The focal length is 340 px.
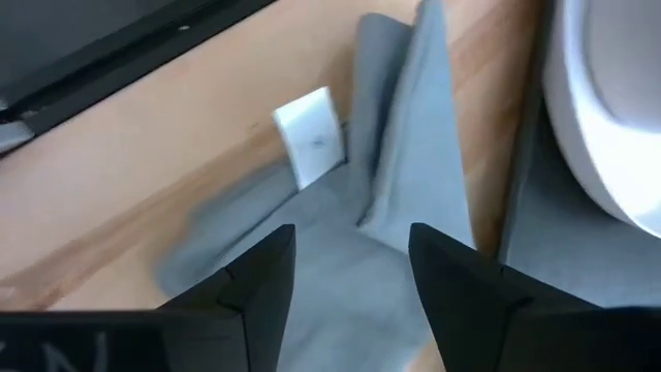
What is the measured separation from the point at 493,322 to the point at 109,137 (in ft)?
0.465

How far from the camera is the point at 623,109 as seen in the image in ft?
0.776

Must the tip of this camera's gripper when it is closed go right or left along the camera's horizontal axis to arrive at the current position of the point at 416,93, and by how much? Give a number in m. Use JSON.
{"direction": "right", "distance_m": 0.028}

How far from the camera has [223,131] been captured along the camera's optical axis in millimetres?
148

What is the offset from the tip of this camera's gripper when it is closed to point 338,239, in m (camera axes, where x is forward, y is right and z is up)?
(0.059, -0.006, -0.008)

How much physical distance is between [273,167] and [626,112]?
0.256 m

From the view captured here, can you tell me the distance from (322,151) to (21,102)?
0.363ft

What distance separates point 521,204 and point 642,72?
10.7 centimetres

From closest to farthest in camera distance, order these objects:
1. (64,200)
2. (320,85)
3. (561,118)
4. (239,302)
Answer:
(239,302) < (64,200) < (320,85) < (561,118)

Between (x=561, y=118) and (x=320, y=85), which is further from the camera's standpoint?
(x=561, y=118)

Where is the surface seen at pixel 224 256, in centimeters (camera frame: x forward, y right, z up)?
(14.4, -4.5, -3.0)

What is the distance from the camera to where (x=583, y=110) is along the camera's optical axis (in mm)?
244

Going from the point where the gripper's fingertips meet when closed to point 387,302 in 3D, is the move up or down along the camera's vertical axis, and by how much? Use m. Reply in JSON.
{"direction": "down", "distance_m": 0.044}

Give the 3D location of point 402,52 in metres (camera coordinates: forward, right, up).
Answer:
(0.152, 0.033, 0.061)

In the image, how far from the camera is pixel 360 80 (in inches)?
5.65

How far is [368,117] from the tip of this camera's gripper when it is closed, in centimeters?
5.9

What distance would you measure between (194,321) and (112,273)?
11.1 cm

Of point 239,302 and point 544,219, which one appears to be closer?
point 239,302

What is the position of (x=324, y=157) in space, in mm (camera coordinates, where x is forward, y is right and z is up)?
(147, -2, 13)

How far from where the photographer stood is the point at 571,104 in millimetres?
206

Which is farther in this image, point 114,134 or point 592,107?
point 592,107

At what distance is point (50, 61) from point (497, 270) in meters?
0.161

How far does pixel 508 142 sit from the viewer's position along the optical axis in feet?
0.734

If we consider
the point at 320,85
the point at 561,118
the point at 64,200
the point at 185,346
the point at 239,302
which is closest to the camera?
the point at 185,346

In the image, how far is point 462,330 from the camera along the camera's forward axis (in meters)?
0.075

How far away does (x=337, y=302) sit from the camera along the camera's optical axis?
0.170 m

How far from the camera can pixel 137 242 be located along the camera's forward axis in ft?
0.436
